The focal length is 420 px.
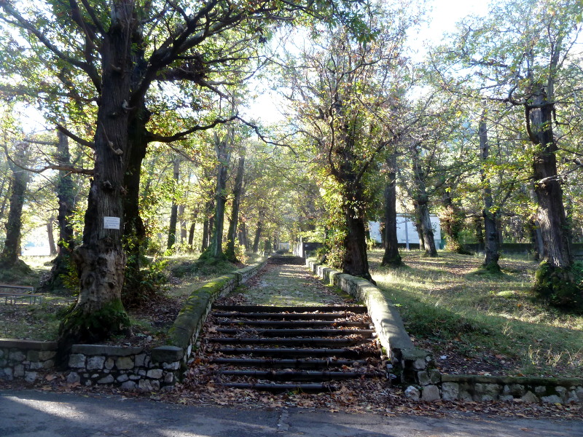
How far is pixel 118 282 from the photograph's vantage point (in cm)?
715

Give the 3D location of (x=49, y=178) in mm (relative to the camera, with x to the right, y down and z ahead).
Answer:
(-10276, -1689, 17969)

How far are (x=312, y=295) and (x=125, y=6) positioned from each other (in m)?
8.75

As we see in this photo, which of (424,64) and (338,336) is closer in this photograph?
(338,336)

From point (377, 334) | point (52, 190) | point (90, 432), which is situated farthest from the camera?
point (52, 190)

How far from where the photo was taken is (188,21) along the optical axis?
7.63m

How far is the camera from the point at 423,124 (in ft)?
45.5

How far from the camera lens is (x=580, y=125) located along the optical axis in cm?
1350

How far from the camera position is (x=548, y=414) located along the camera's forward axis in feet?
19.6

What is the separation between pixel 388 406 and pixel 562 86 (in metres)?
13.4

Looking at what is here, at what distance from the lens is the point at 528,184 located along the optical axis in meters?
15.7

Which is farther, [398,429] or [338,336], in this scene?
[338,336]

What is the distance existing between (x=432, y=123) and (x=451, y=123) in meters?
2.78

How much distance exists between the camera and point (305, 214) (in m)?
31.3

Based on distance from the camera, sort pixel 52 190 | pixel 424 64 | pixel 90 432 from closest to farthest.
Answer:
pixel 90 432 → pixel 424 64 → pixel 52 190

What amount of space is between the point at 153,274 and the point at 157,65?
4.50 meters

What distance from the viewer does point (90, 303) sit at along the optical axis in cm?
681

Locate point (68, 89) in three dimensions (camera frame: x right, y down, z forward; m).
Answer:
(-5.02, -2.90, 9.52)

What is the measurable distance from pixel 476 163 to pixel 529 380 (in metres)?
11.6

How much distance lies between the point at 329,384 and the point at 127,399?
9.98ft

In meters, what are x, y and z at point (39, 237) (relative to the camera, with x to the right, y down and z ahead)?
(-43.84, 3.24, 73.56)

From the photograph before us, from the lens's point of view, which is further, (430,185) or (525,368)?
(430,185)

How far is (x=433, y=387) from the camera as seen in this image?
21.1 feet
